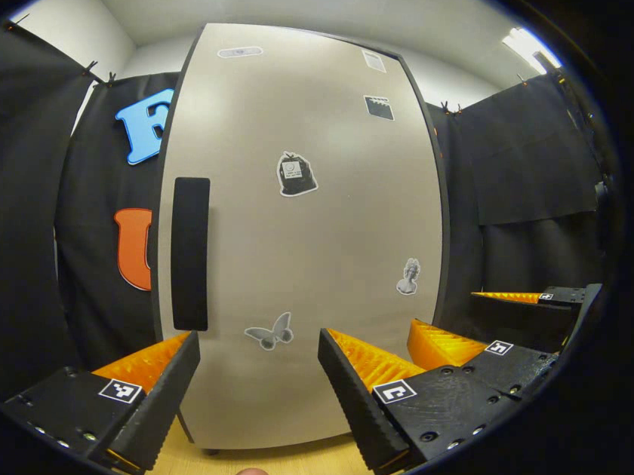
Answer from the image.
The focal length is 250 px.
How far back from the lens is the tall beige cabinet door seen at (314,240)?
25.1 cm
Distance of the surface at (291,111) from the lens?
24.8 cm
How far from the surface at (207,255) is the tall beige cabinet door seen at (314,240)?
11.0 cm
